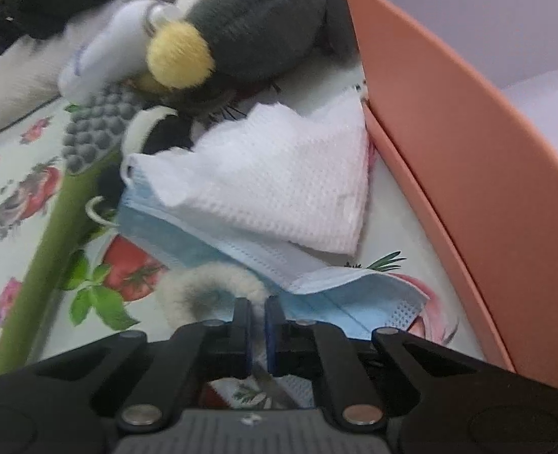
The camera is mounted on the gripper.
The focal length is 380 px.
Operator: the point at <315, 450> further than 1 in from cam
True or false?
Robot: True.
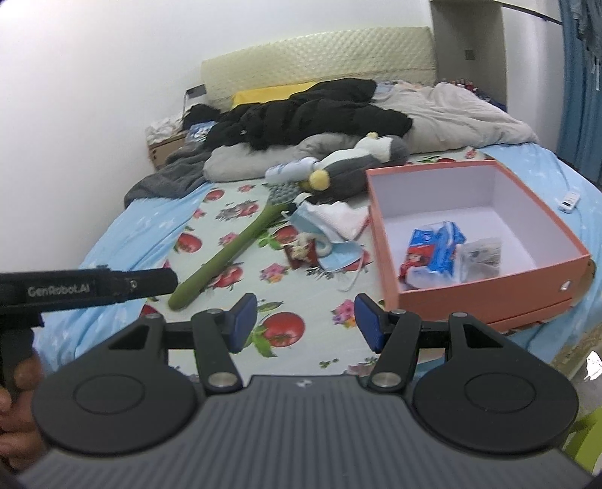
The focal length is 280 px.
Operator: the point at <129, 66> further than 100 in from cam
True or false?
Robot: False.
